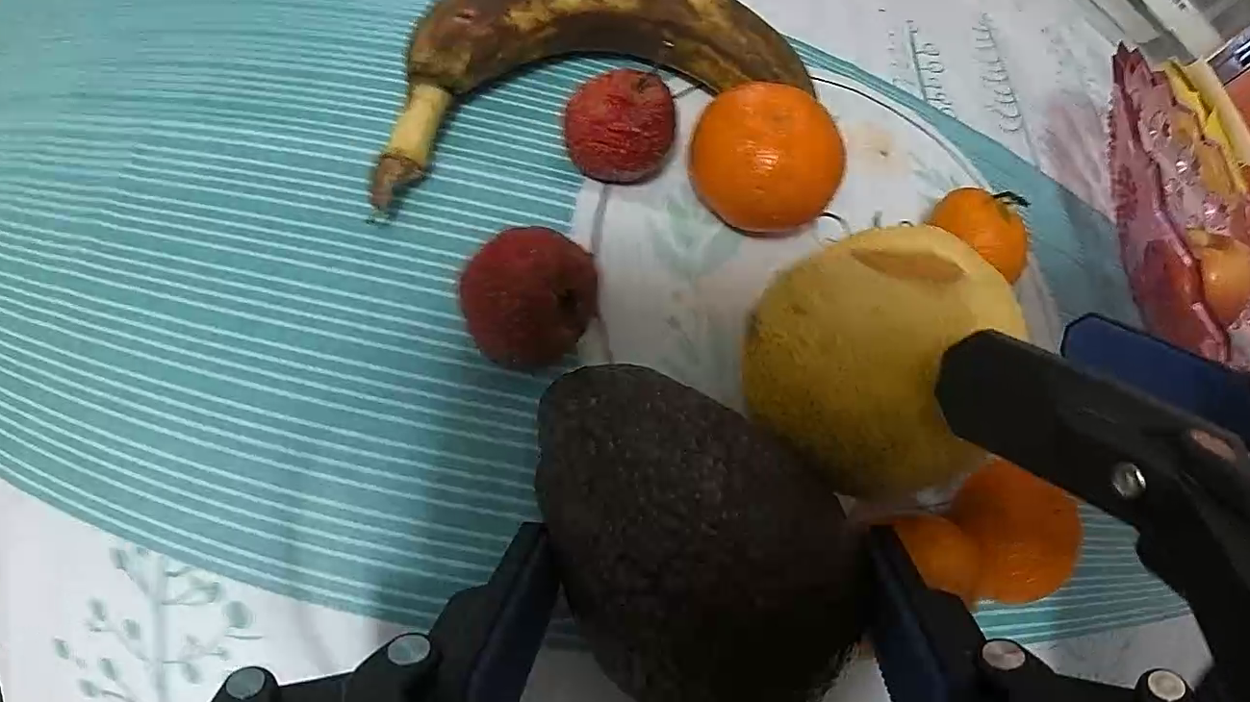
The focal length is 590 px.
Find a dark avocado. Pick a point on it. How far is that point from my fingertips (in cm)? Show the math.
Where the fingertips would meet: at (697, 540), depth ≈ 13.1 cm
Dark avocado: at (709, 557), depth ≈ 9.1 cm
Forward = object depth - fingertip depth = 9.1 - 13.1 = -4.0 cm
Right of the fingertips ≈ 0.2 cm
Down from the fingertips ≈ -0.8 cm
Distance = sqrt(forward^2 + right^2 + down^2) = sqrt((-4.0)^2 + 0.2^2 + (-0.8)^2) = 4.1 cm
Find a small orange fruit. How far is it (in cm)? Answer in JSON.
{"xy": [768, 153], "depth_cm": 14.7}
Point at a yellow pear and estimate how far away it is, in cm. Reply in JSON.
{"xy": [848, 336], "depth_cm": 10.8}
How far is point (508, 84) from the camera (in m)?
0.160
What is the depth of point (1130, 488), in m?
0.064
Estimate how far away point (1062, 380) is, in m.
0.077
